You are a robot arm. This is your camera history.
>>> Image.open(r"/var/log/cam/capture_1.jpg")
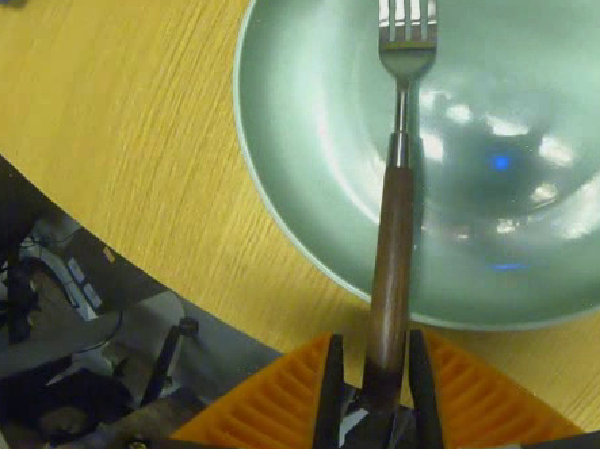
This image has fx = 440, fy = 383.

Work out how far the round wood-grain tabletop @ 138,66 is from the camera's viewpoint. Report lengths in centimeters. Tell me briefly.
23 cm from the camera.
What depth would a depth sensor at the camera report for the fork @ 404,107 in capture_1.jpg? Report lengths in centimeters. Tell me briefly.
About 17 cm.
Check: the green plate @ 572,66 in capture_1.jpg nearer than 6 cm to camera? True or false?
False
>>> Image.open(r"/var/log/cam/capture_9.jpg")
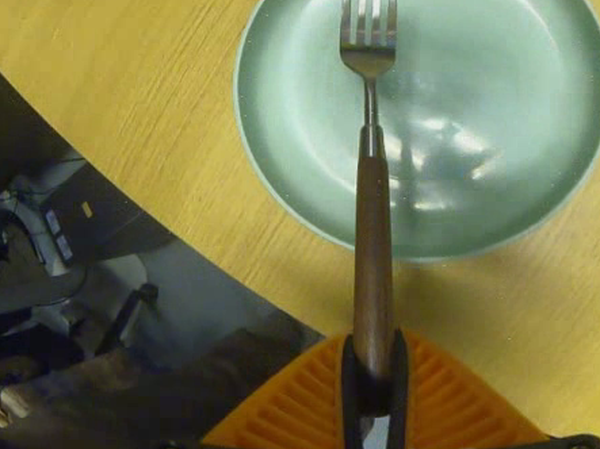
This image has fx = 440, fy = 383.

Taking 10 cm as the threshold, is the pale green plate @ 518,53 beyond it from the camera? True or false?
True
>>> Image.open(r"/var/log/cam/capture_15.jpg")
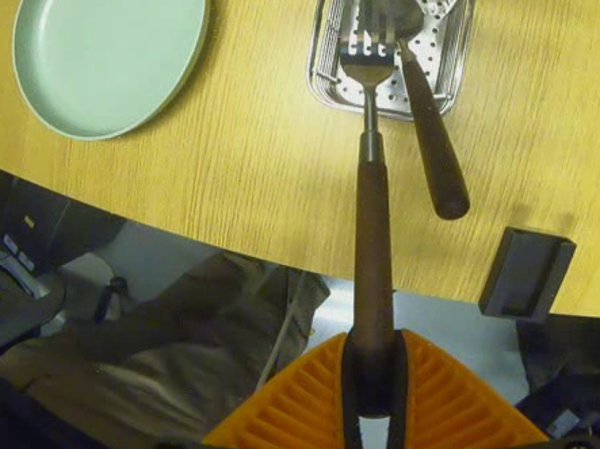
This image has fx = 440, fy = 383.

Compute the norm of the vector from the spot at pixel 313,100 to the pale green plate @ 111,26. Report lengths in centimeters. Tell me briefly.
Around 20 cm.
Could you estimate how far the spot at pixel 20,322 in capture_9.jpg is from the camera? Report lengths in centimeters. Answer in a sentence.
The depth is 124 cm.
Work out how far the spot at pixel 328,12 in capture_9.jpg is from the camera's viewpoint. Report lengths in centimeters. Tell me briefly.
Roughly 25 cm.
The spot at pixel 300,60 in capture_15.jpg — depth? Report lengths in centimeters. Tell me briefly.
Approximately 30 cm.
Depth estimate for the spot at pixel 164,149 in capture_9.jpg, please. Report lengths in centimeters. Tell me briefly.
30 cm, roughly.
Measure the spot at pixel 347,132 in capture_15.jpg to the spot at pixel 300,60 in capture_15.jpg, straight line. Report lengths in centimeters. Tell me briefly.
Around 7 cm, point to point.
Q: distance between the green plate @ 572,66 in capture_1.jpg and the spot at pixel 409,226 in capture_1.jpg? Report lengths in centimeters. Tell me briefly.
11 cm or so.
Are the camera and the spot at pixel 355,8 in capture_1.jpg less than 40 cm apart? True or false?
True
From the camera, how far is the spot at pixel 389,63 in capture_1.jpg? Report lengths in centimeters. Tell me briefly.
17 cm from the camera.
